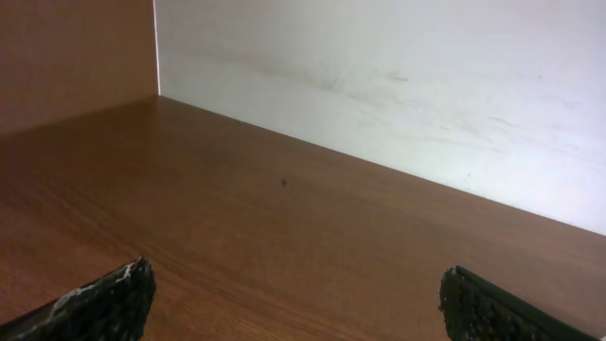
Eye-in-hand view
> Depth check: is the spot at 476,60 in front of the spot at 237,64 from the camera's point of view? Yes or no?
Yes.
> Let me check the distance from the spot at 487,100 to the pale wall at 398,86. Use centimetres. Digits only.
15.1
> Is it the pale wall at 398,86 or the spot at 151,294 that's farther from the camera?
pale wall at 398,86
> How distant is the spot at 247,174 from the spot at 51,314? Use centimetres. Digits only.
43.0
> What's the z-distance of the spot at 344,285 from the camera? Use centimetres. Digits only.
32.8
